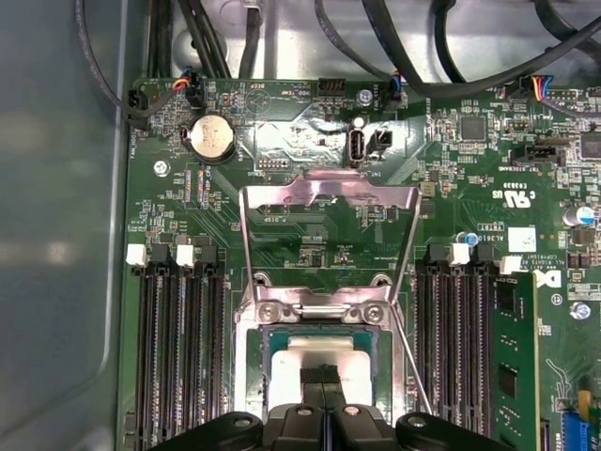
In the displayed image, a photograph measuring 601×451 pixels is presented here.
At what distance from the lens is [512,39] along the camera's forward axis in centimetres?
19.4

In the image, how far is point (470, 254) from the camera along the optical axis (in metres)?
0.16

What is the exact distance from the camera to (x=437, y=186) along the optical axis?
17.5cm

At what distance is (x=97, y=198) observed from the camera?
153 mm

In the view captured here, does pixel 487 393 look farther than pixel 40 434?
Yes

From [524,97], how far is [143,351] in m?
0.21

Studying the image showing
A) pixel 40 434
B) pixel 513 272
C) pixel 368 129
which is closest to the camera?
pixel 40 434

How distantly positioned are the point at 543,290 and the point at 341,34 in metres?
0.16

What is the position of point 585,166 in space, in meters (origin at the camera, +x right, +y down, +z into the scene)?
(0.137, -0.030, 0.176)

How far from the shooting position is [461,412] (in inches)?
6.46

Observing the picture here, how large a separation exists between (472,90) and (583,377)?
141mm

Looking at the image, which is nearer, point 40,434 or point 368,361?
point 40,434

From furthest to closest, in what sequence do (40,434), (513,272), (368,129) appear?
(368,129), (513,272), (40,434)

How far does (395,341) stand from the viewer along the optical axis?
167 mm

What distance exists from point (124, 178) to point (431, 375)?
0.17 m

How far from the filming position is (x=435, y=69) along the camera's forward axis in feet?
0.63

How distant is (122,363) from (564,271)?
20.7 centimetres

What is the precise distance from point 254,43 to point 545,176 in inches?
6.23

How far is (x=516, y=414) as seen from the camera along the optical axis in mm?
146

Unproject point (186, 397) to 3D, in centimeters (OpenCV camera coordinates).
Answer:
(-5.0, 7.5, 16.4)

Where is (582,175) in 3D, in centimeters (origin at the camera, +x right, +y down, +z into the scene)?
(13.6, -2.6, 17.6)

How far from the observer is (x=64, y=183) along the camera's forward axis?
0.429 feet

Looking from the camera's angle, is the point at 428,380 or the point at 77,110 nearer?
the point at 77,110
